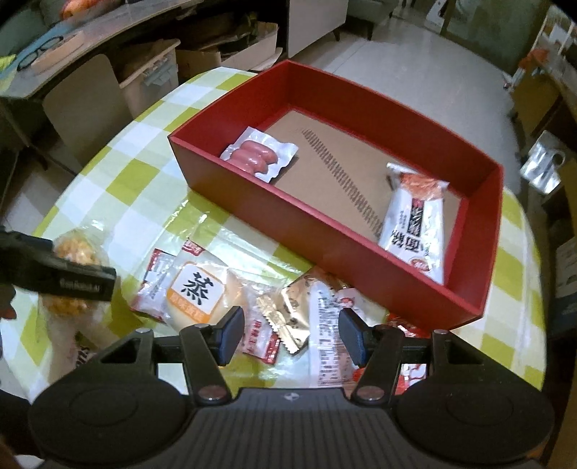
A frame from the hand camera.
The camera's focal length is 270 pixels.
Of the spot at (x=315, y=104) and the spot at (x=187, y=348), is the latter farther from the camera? No
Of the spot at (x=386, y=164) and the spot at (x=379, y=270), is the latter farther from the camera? No
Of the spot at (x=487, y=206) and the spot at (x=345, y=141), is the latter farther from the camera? Yes
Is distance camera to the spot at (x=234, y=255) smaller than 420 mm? Yes
